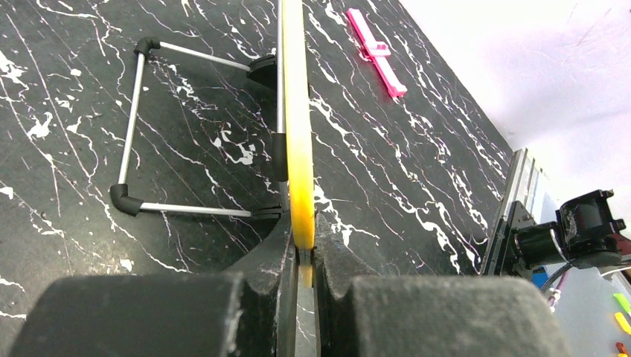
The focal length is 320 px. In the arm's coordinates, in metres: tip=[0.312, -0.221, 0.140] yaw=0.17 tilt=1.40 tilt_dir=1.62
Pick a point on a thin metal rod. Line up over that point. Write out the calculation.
Thin metal rod: pixel (165, 44)
Where the gripper would land: (211, 271)
Error right in the picture ≈ -0.075 m
Error up in the picture ≈ 0.196 m
Picture right, in the arm's axes = (cos(yaw), sin(yaw)) = (cos(0.17), sin(0.17)) = (0.986, 0.169)
Picture up, in the arm's axes = (-sin(yaw), cos(yaw)) = (-0.169, 0.986)
Move = error right × picture right + error up × picture up = -0.075 × (0.986, 0.169) + 0.196 × (-0.169, 0.986) = (-0.107, 0.181) m
Goal = tip + move = (0.312, -0.221) + (-0.107, 0.181) = (0.205, -0.040) m
Length of the move = √((-0.107)² + 0.181²) = 0.210 m
Lined up before the move (within 0.02 m)? 0.210 ≥ 0.02, so no
